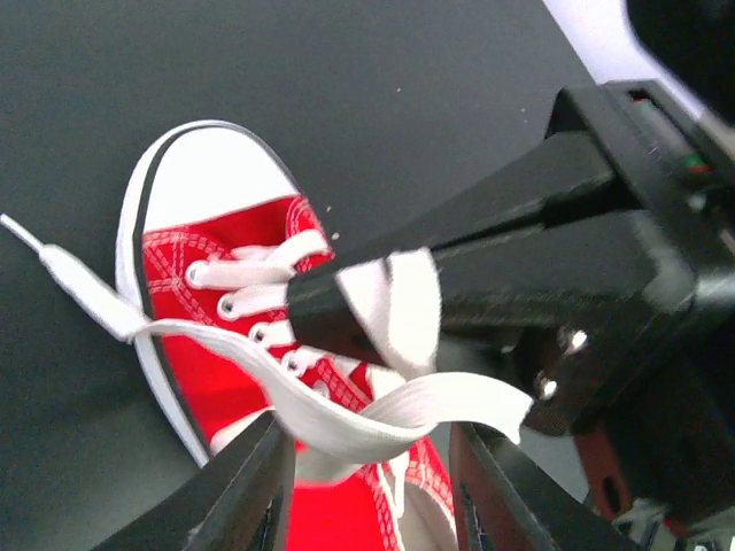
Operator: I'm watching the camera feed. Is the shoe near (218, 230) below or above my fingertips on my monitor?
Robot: above
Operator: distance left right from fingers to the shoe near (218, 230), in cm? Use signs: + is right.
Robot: -6.0
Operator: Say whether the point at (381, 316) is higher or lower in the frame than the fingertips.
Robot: higher
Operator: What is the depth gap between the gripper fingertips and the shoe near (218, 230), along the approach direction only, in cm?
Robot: 9.2
